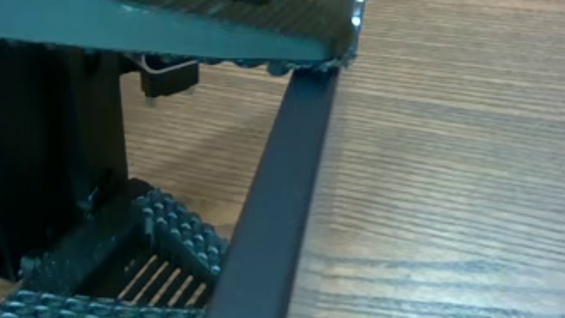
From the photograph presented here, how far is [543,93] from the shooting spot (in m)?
0.343

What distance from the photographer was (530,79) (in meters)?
0.348

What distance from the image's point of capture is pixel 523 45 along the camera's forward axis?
36.0 centimetres

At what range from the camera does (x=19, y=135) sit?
139 mm

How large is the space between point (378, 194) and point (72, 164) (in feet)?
0.680

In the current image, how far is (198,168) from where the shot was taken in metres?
0.357

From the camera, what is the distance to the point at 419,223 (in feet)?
1.044

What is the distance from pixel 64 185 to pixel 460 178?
23.5cm

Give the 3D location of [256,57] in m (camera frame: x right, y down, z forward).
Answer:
(-0.004, -0.016, 0.087)

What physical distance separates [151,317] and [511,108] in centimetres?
27.6

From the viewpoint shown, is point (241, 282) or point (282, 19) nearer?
point (241, 282)

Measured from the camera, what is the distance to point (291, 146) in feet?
0.280

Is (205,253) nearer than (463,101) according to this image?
Yes

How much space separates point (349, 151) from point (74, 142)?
214 mm

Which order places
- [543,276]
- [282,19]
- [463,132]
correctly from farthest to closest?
[463,132] → [543,276] → [282,19]

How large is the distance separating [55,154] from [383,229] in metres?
0.209

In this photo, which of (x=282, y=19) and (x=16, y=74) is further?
(x=16, y=74)

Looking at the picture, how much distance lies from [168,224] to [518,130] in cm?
24.7

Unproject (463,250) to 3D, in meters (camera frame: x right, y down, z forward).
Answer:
(0.101, 0.051, 0.307)

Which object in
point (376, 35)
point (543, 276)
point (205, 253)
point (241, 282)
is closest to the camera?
point (241, 282)

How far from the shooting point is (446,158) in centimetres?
33.4

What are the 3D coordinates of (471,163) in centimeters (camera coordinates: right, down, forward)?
(11.3, 0.3, 33.0)

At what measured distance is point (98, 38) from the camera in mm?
85
